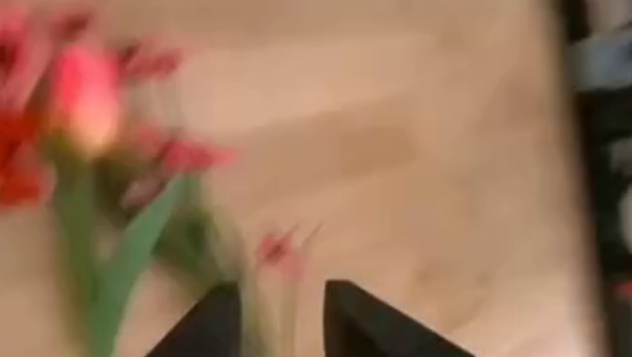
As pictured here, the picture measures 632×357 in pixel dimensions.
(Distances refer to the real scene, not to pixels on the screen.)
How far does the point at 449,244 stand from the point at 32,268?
335 millimetres

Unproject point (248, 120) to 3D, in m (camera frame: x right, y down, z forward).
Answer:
(-0.041, -0.034, 0.378)

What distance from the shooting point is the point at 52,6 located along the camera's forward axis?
0.293 meters

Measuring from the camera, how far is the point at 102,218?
0.998 feet

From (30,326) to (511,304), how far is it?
428 millimetres

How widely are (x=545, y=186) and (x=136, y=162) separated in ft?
1.461

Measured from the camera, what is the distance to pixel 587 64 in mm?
699

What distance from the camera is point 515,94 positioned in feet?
2.013

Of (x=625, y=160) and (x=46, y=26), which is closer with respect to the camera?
(x=46, y=26)

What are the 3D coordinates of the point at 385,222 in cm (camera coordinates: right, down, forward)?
(4.7, 3.1, 46.5)

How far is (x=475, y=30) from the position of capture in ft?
1.874

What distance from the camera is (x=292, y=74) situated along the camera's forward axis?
0.407 meters

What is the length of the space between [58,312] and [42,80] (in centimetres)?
10.8

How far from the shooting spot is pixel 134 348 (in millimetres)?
313

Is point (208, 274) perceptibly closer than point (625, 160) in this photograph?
Yes

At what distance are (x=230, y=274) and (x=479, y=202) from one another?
0.269 metres

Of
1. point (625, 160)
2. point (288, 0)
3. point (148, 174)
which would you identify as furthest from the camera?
point (625, 160)

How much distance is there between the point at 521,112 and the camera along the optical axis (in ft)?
2.037

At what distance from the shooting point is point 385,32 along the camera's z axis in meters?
0.480

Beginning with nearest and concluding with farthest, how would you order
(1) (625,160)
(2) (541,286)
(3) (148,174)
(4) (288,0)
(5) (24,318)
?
(5) (24,318) < (3) (148,174) < (4) (288,0) < (2) (541,286) < (1) (625,160)

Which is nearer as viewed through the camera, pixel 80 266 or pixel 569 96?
pixel 80 266

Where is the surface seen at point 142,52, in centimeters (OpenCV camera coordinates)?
(-9.0, -6.5, 32.4)

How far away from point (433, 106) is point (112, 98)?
310 mm
